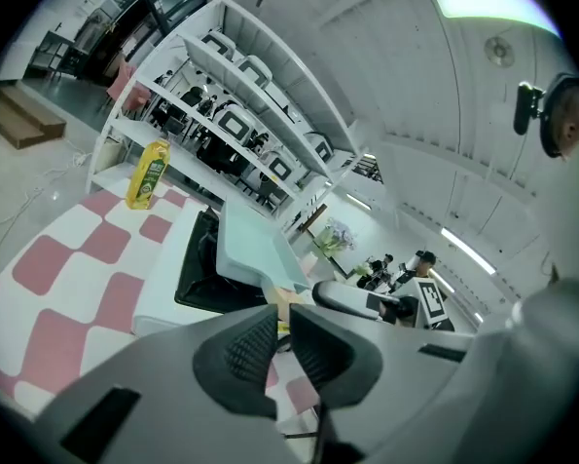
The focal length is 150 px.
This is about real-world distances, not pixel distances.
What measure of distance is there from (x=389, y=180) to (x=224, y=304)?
356.7 cm

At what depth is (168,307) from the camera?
110mm

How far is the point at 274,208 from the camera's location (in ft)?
6.625

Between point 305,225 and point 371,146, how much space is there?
3.140 meters

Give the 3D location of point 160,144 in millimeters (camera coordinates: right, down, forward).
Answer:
(-242, -166, 197)

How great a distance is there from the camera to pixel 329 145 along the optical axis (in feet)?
4.490

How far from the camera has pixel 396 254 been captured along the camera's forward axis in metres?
3.835

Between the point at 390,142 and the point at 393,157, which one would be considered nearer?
the point at 390,142

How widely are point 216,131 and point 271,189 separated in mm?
1197

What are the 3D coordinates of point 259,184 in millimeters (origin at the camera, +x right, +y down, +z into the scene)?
(-387, -610, 1820)

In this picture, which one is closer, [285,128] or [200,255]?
[200,255]

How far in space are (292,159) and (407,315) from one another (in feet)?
5.000

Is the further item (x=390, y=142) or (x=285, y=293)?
(x=390, y=142)

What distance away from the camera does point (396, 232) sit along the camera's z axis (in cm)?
400.0

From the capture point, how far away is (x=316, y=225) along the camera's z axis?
544.6cm

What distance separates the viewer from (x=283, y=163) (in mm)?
1354

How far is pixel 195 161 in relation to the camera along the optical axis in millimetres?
1200

